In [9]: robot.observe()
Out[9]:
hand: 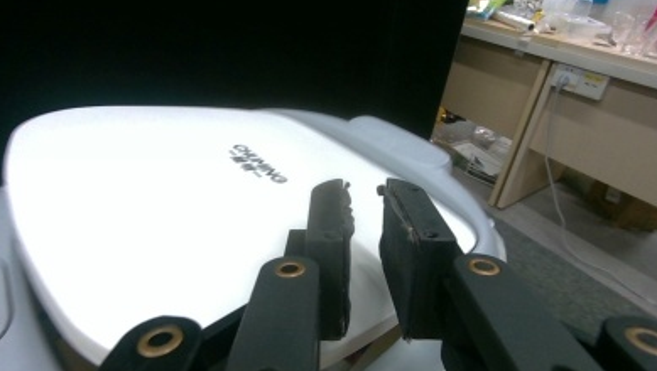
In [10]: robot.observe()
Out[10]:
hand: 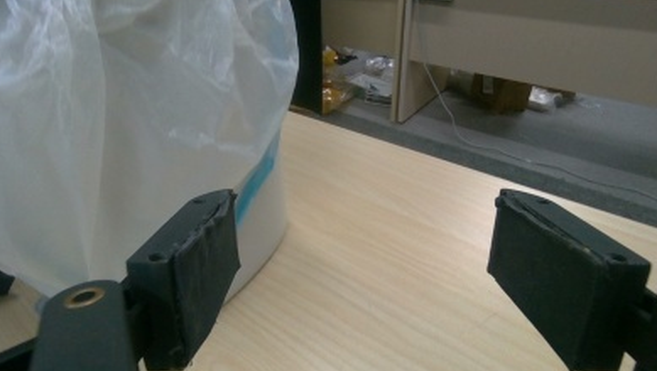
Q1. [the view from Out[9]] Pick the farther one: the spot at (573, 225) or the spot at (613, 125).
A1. spot at (573, 225)

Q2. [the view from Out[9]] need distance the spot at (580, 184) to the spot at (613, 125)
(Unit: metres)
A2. 0.64

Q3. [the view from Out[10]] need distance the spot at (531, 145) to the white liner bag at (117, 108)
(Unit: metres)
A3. 1.73

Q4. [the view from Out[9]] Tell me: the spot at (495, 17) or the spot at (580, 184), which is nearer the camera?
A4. spot at (495, 17)

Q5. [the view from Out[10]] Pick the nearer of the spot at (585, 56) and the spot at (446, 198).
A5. spot at (446, 198)

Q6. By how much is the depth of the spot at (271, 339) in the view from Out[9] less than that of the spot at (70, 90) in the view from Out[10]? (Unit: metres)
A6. 0.09

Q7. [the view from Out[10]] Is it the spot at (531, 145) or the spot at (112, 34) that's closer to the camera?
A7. spot at (112, 34)

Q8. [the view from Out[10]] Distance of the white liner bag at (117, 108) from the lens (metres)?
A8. 0.17

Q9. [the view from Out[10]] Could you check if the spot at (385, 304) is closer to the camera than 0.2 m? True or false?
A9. False.

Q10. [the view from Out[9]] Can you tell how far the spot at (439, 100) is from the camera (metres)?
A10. 1.28

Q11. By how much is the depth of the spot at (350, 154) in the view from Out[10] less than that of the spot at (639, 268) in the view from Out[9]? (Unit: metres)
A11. 0.89

